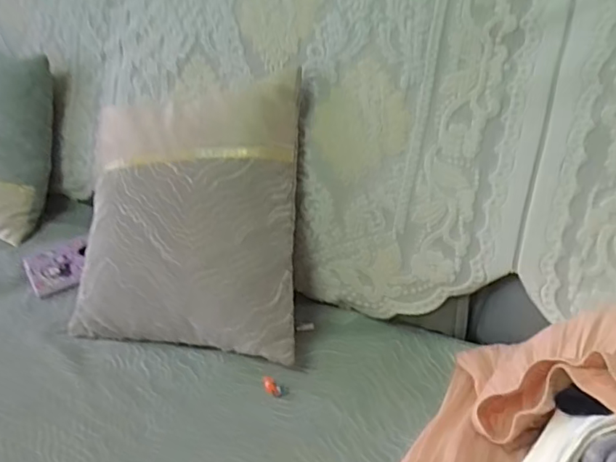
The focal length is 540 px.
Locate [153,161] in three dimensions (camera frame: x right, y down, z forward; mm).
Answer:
(-244, -110, 862)

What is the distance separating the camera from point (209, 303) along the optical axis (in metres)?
0.786

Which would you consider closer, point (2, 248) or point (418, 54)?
point (418, 54)

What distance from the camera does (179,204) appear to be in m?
0.827

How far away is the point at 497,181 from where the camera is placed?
0.708m

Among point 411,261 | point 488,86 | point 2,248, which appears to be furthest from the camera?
point 2,248

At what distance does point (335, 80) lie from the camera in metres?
0.833

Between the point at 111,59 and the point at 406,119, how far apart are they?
715mm

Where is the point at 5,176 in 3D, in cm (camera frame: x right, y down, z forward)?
(-69.5, -12.4, 125.1)

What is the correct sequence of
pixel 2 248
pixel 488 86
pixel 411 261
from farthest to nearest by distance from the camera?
pixel 2 248
pixel 411 261
pixel 488 86

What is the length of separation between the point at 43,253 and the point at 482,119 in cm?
96.8

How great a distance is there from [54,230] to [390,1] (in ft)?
3.084

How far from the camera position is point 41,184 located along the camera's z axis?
4.272 ft

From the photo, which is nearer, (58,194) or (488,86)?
(488,86)

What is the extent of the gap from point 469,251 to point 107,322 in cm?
58.7

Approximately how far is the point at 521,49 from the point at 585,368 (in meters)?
0.384

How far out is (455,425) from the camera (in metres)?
0.670

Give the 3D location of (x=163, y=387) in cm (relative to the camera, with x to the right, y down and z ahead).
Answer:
(-21.2, 23.0, 80.2)

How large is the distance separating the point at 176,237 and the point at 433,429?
17.50 inches

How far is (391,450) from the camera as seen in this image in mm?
683

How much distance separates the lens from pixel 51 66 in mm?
1254

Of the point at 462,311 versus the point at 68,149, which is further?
the point at 68,149

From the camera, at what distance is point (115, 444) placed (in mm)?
722
